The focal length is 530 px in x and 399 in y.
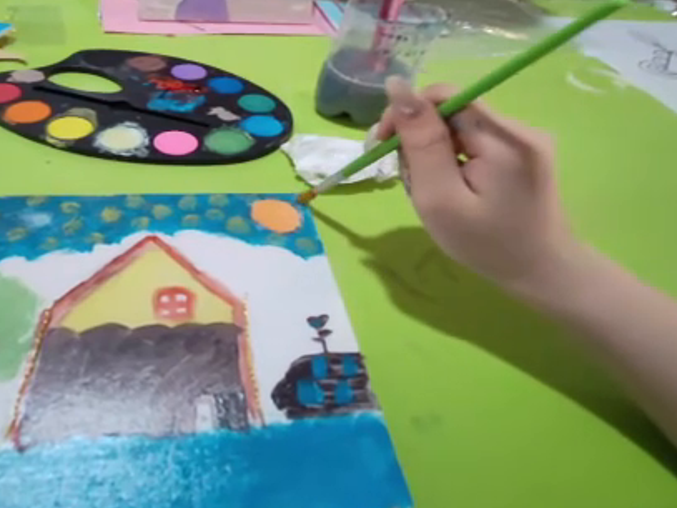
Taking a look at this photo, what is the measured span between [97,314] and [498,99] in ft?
1.298

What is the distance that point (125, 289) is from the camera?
0.798 ft

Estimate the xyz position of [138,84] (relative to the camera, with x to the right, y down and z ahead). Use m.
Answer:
(-0.143, -0.157, 0.339)

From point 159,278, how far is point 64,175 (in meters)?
0.102

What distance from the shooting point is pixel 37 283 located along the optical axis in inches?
9.11

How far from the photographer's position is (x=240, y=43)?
1.365ft

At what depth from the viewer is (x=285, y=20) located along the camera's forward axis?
45.2 cm

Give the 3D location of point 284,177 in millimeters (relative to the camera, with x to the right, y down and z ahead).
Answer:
(-32, -59, 318)

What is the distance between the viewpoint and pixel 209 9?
1.371 feet

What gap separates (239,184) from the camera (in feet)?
0.992

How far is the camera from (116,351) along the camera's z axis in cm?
22.6

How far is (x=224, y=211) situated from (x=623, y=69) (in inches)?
18.75

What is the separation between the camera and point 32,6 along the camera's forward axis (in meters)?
0.382

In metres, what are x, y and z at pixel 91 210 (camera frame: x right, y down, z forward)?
(-0.129, -0.026, 0.263)

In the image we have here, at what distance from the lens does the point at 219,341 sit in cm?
24.3
